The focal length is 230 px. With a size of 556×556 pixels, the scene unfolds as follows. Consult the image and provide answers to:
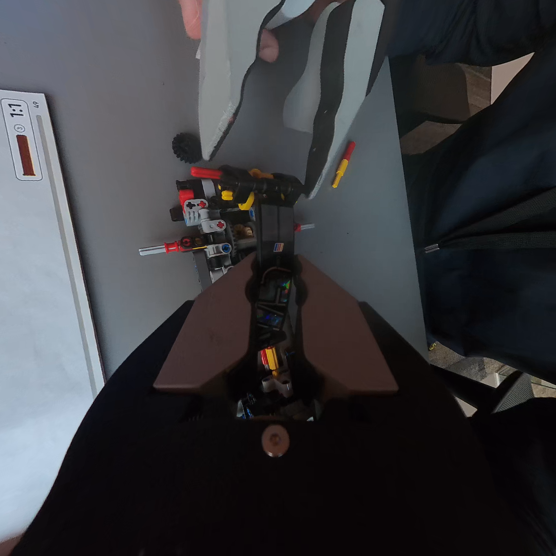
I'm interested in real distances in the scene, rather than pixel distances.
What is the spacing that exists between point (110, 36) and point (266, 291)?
0.675ft

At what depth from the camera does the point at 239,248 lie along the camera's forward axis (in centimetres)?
15.6

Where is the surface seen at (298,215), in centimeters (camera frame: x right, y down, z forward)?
(2.0, -5.8, 21.7)

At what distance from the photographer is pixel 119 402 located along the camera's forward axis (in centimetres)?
6.1

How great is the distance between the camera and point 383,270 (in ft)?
0.859

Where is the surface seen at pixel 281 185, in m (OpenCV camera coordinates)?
(0.002, -0.051, 0.129)

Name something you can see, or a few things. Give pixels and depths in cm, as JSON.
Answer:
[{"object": "long black panel", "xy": [275, 228], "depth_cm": 12.5}, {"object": "model", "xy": [210, 216], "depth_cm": 14.9}]

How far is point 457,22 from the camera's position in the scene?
0.253 metres

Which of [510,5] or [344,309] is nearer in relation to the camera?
[344,309]

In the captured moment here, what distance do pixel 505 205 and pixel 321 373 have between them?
0.291 metres

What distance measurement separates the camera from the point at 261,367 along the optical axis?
0.545 ft

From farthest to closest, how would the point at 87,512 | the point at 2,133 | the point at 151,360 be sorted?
the point at 2,133 → the point at 151,360 → the point at 87,512

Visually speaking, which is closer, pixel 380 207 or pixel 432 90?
pixel 380 207

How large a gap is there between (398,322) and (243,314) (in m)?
0.238

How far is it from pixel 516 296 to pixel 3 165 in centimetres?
40.3

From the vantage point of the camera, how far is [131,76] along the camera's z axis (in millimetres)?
163

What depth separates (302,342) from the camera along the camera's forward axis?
0.252 feet

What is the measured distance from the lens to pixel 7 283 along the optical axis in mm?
130
